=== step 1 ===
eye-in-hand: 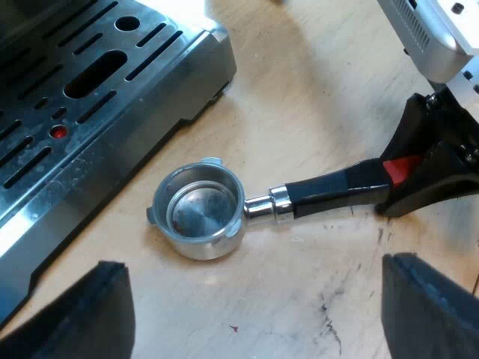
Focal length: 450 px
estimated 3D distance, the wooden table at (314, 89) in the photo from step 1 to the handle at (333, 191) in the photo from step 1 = 143 millimeters.
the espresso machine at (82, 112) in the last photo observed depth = 303 millimeters.
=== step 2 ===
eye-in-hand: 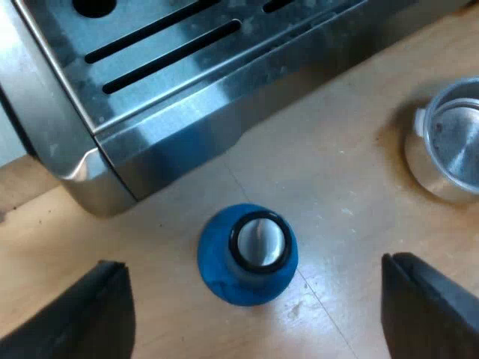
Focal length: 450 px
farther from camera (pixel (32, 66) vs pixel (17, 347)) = Pixel (32, 66).
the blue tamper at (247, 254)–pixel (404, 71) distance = 166 millimeters.
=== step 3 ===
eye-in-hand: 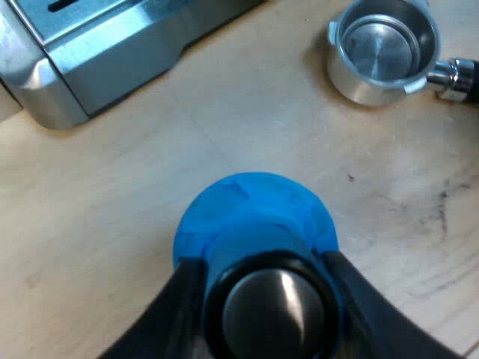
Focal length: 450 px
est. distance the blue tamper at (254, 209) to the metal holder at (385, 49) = 195 millimeters.
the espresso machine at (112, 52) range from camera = 223 millimeters.
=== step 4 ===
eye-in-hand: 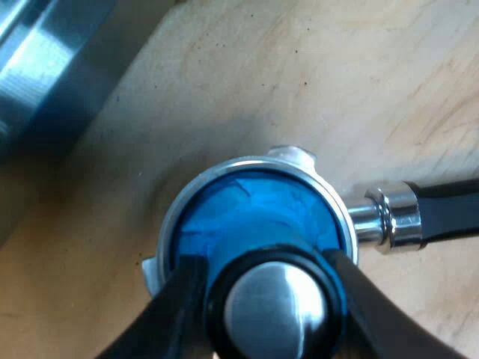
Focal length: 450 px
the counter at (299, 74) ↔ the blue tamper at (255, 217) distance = 79 millimeters.
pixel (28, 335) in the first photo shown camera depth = 82 millimeters.
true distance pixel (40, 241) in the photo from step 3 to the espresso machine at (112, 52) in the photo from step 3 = 108 millimeters.
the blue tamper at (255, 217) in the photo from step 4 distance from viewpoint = 111 millimeters.
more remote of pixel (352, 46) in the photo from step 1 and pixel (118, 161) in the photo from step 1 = Pixel (352, 46) in the photo from step 1.
